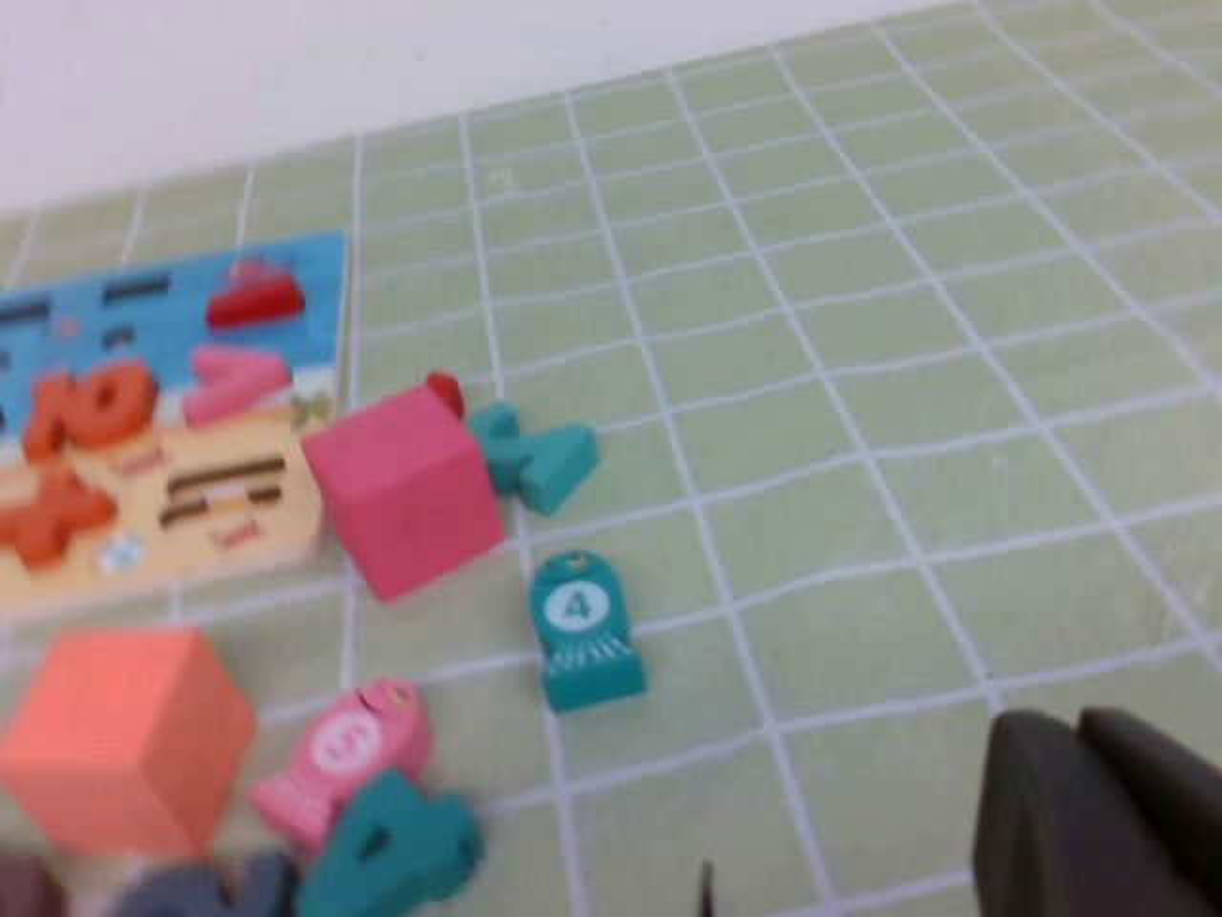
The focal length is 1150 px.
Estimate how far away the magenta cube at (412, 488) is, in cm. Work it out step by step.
Actual size ≈ 4.9 cm
Edges: (370, 405), (453, 568)
Size in the image = √((453 − 370)² + (568 − 405)²) = 183 px
Distance = focal length × actual size / size in the image = 1150 × 4.9 / 183 = 30.8 cm
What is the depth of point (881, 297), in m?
0.387
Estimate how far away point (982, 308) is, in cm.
37.4
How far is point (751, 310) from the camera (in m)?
0.391
